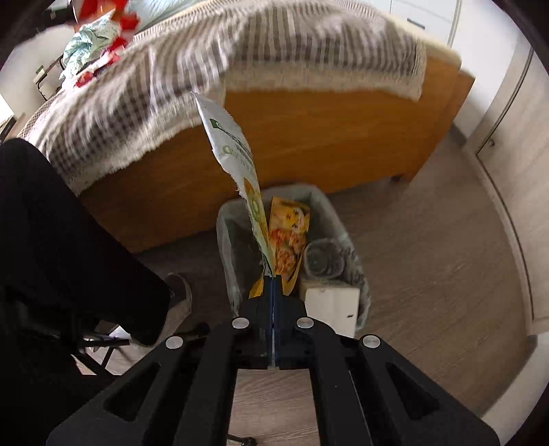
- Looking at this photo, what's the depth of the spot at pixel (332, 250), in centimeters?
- Looking through the camera, the spot at pixel (332, 250) is about 34.1 cm away.
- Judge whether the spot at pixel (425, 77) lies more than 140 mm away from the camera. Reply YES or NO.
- YES
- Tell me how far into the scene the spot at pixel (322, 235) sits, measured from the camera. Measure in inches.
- From where the picture was taken, the spot at pixel (322, 235) is about 14.8 in away.
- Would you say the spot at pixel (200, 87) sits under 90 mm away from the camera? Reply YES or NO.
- NO
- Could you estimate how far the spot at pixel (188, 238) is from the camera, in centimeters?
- The spot at pixel (188, 238) is at a depth of 57.0 cm.
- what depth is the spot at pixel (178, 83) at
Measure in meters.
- Along the camera's viewing axis, the spot at pixel (178, 83) is 0.159 m out.
